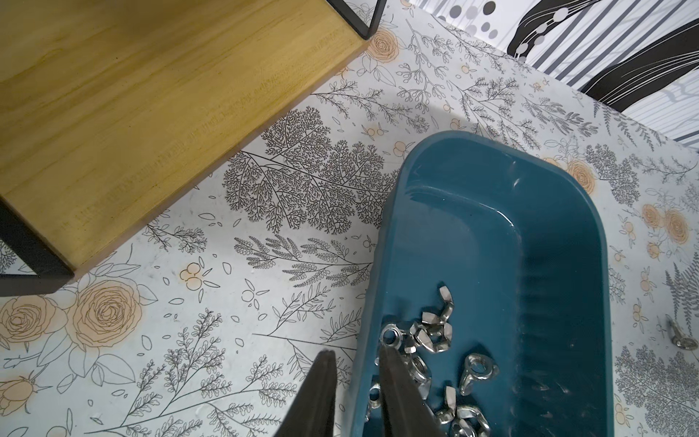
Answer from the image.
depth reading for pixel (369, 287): 0.186 meters
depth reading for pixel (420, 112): 0.239 meters
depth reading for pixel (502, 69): 0.277 meters
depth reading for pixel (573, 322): 0.183 meters
